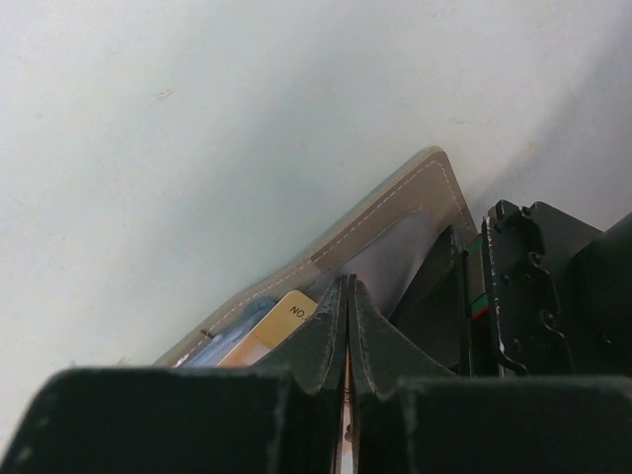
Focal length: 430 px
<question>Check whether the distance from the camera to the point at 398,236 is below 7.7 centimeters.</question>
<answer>no</answer>
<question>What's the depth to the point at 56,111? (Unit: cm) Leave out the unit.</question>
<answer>10.1</answer>
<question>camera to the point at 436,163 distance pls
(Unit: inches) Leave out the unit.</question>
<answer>5.9</answer>
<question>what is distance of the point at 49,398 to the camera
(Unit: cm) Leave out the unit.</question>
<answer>3.4</answer>
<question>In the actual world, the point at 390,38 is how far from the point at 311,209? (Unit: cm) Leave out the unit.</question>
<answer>5.8</answer>
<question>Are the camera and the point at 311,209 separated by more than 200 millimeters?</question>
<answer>no</answer>
